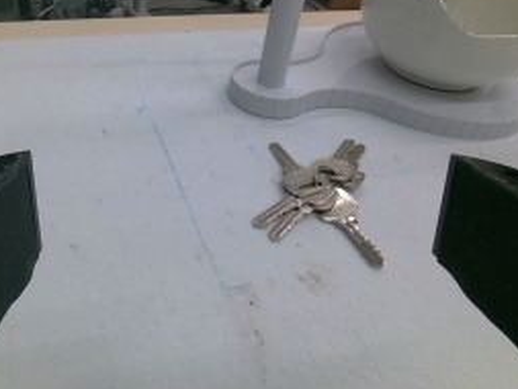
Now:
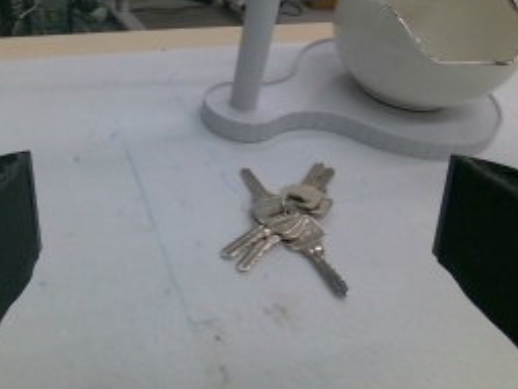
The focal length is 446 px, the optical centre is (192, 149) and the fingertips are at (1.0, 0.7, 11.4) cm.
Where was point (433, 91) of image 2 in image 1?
[467, 67]
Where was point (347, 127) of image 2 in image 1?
[377, 106]
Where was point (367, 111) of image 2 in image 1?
[398, 91]
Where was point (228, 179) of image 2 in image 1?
[257, 152]
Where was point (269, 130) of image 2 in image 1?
[297, 106]
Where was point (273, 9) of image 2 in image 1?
out of view
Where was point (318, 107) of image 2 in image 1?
[347, 85]
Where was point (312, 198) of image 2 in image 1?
[344, 171]
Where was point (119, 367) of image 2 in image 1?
[152, 328]
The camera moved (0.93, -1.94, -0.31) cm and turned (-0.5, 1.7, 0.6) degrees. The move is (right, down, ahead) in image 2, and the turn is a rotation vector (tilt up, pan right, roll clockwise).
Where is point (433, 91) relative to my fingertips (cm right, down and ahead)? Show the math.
Match in image 1: (467, 67)
Lens distortion: small
Without the rotation = (467, 67) rotated by (0.5, -1.7, -0.6) degrees = (449, 62)
Disparity in y = 62 - 91 = -29 px
Pixels from centre = 62 - 149 = -87 px
Depth = (focal length * move down - pixels from centre * move ahead) / disparity = (446 * (-1.94) - (-87) * (-0.31)) / (-29) = (-865.24 - 26.97) / (-29) = -892.21 / (-29) = 30.8 cm
Right of the camera = (x - centre x) * depth / focal length = (433 - 192) * 30.8 / 446 = 16.6 cm
Down from the camera = (y - centre y) * depth / focal length = (91 - 149) * 30.8 / 446 = -4.0 cm
From the fingertips = (right, down, depth) - fingertips = (16.6, -4.0, 30.8) - (1.0, 0.7, 11.4) = (15.6, -4.7, 19.4) cm
Between the fingers? no
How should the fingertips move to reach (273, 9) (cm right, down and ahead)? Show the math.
Match in image 1: out of view, so can't triangulate
Estimated depth: about 27.7 cm
Right of the camera = (x - centre x) * depth / focal length = (273 - 192) * 27.7 / 446 = 5.0 cm
Down from the camera = (y - centre y) * depth / focal length = (9 - 149) * 27.7 / 446 = -8.7 cm
From the fingertips = (right, down, depth) - fingertips = (5.0, -8.7, 27.7) - (1.0, 0.7, 11.4) = (4.0, -9.4, 16.3) cm
Between the fingers? no
